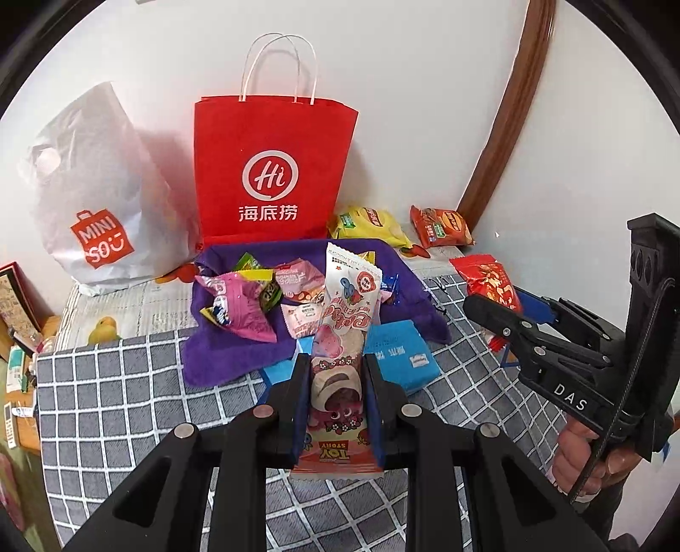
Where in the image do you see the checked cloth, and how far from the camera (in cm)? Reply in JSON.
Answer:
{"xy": [127, 382], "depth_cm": 23.3}

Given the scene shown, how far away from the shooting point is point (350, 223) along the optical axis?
501 millimetres

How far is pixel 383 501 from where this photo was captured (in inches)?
8.16

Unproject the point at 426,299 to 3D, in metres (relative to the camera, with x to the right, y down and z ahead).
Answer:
(0.146, 0.006, 0.400)

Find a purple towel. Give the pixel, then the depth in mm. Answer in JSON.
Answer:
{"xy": [238, 356], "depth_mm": 270}

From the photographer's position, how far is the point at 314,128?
30.8 centimetres

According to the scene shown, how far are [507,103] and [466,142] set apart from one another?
7.10 inches

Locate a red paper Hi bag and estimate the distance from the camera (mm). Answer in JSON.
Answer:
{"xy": [272, 169], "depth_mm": 341}

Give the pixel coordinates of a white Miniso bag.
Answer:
(93, 191)

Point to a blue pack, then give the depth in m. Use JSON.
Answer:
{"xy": [402, 354], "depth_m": 0.287}

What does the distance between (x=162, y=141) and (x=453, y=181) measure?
0.686 meters

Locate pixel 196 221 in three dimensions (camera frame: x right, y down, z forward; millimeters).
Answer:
(-254, -136, 419)

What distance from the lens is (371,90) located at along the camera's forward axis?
372 mm

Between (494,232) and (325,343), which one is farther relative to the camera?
(494,232)

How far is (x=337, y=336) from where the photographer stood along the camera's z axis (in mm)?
119

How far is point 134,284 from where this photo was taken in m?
0.341

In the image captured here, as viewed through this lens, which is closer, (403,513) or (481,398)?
(403,513)

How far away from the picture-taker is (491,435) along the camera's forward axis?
0.061m

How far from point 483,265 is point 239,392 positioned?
27.4 cm

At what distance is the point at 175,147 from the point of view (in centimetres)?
32.7

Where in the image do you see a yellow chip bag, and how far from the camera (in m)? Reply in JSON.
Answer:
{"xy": [369, 224], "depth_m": 0.523}

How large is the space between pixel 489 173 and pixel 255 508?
79.0 cm

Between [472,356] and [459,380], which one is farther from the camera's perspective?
[472,356]
